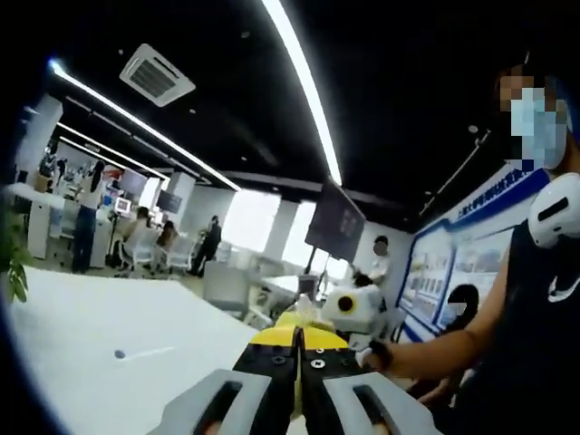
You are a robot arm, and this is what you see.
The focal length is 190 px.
Compare the depth of the point at (196, 158) and the point at (285, 101). Which is farther?
[A] the point at (196, 158)
[B] the point at (285, 101)
=> A
Does the point at (352, 192) lie farther from the camera than the point at (179, 201)?
[A] Yes
[B] No
=> A
In this picture, how far from the camera is the point at (420, 272)?
[A] 5 feet
[B] 9 feet
[C] 2 feet
[D] 19 feet
=> B
How far into the scene is the point at (252, 253), counting from the camera?
[A] 6 feet
[B] 16 feet
[C] 10 feet
=> B
What's the distance from my viewpoint to the point at (217, 200)?
[A] 18 feet
[B] 34 feet
=> A
How far is the point at (285, 101) to the point at (179, 201)?
[A] 2 feet
[B] 18 feet
[C] 8 feet
[D] 4 feet
=> C
